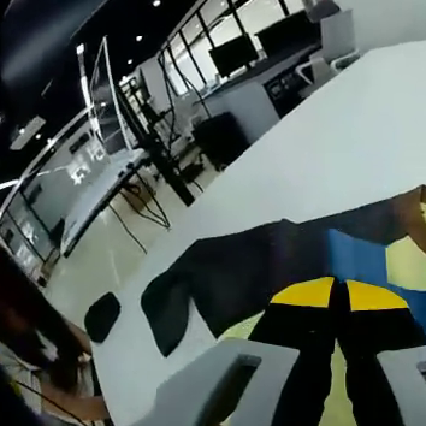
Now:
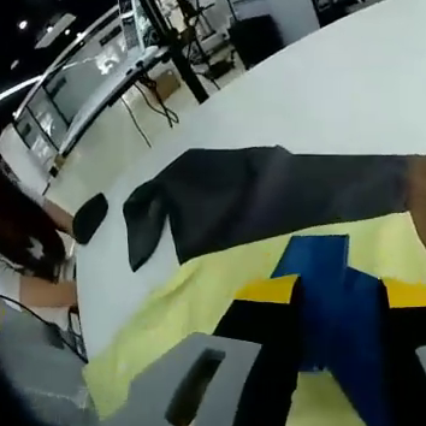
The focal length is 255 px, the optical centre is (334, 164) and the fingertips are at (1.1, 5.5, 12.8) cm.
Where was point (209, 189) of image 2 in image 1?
[228, 267]
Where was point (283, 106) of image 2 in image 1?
[275, 187]
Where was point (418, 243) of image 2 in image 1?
[422, 255]
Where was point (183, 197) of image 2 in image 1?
[203, 280]
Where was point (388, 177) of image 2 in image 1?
[382, 217]
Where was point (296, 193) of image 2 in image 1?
[310, 251]
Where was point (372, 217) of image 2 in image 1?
[379, 249]
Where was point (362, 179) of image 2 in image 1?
[361, 225]
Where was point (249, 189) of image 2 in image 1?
[267, 258]
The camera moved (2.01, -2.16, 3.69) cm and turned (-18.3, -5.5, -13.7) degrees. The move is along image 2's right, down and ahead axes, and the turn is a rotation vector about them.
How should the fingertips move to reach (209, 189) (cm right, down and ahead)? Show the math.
In image 1: (228, 267)
Lens distortion: too large to triangulate
Estimated depth ≈ 21.7 cm
Right of the camera ≈ -11.6 cm
Down from the camera ≈ 2.4 cm
Offset = (right, down, depth) - fingertips = (-11.6, 2.4, 21.7) - (1.1, 5.5, 12.8) = (-12.7, -3.1, 8.9) cm
Between the fingers? no
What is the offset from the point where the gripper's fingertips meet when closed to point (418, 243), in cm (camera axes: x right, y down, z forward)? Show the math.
In image 1: (422, 255)
Lens distortion: too large to triangulate
Estimated depth ≈ 14.5 cm
Right of the camera ≈ 5.1 cm
Down from the camera ≈ 4.9 cm
Offset = (right, down, depth) - fingertips = (5.1, 4.9, 14.5) - (1.1, 5.5, 12.8) = (4.0, -0.6, 1.7) cm
Between the fingers? no
